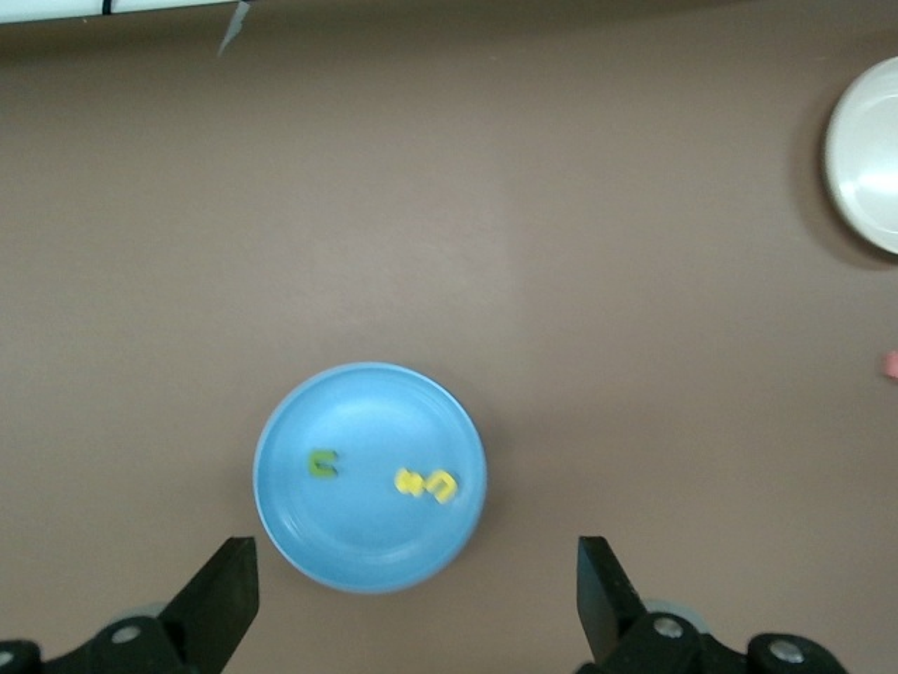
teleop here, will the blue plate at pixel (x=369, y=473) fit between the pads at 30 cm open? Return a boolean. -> true
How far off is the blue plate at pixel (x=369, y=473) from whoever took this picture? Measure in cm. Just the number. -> 49
